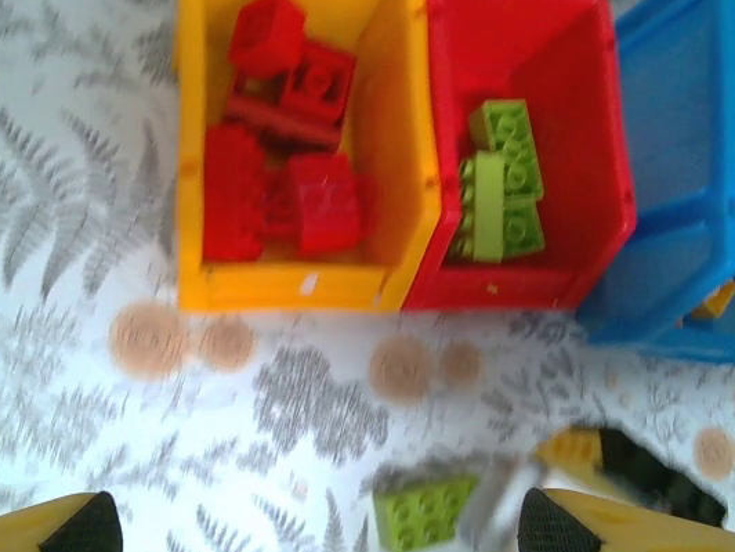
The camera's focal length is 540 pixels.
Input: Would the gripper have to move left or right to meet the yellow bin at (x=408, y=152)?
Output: Right, I think.
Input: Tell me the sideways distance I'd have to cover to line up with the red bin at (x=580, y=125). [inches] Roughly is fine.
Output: 6 in right, roughly.
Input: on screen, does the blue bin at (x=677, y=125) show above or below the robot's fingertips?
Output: In the image, the blue bin at (x=677, y=125) is above the robot's fingertips.
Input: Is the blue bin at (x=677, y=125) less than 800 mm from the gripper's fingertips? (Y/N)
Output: Y
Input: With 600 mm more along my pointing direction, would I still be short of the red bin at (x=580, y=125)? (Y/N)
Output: N
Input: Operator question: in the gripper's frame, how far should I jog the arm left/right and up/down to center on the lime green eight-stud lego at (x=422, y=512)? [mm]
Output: It's 61 mm right and 155 mm down in the gripper's frame.
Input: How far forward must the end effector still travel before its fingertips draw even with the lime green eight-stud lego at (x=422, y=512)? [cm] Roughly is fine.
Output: The lime green eight-stud lego at (x=422, y=512): 15 cm.
